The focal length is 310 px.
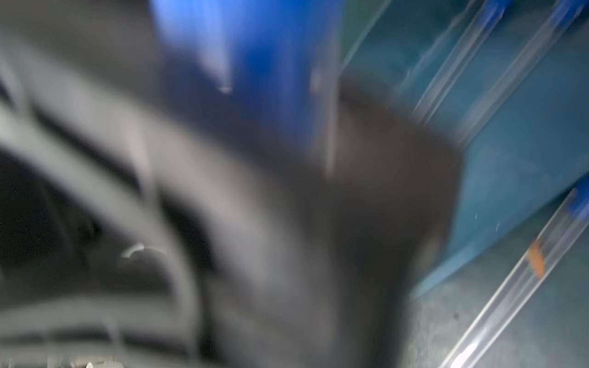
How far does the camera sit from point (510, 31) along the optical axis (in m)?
0.236

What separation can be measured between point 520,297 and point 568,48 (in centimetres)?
15.1

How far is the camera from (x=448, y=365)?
8.82 inches

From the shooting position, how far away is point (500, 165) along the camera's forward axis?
22.5 cm

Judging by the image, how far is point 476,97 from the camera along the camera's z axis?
244mm

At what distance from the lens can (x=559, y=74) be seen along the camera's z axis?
0.212m

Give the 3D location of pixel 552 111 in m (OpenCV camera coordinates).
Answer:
(0.165, -0.043, 0.211)

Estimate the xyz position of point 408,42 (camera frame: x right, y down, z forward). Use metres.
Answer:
(0.092, -0.107, 0.264)

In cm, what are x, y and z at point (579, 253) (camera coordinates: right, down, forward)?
(16.7, 3.9, 19.0)

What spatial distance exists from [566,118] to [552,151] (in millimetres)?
20

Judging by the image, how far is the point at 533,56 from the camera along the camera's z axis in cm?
22.3

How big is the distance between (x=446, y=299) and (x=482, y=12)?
0.675ft

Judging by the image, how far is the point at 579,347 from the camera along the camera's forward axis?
0.183 m

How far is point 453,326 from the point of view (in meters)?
0.227

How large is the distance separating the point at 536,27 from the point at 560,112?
0.060m

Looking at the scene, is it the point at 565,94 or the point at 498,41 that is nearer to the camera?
the point at 565,94

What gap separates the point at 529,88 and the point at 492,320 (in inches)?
5.82

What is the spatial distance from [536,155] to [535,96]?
38 mm

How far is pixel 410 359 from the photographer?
0.243 m
